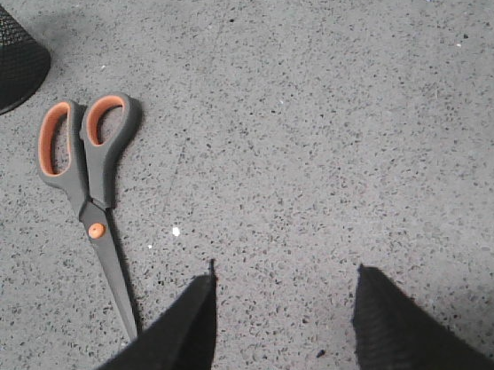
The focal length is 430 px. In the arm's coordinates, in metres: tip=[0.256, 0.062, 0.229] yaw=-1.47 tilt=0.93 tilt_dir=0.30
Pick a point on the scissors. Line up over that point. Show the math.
Scissors: pixel (87, 177)
Where the gripper would land: (351, 366)
Gap right in the image ≈ -0.164 m
Gap up in the image ≈ 0.129 m
Image right, in the arm's axes = (cos(yaw), sin(yaw)) = (cos(-1.47), sin(-1.47)) = (0.101, -0.995)
Image up, in the arm's axes = (-sin(yaw), cos(yaw)) = (0.995, 0.101)
Move = gap right * image right + gap up * image up = -0.164 * (0.101, -0.995) + 0.129 * (0.995, 0.101) = (0.112, 0.176) m
New position = tip + move = (0.256, 0.062) + (0.112, 0.176) = (0.368, 0.238) m
Length of the move = sqrt(0.112^2 + 0.176^2) = 0.209 m
Already lined up (within 0.02 m)? 0.209 >= 0.02, so no
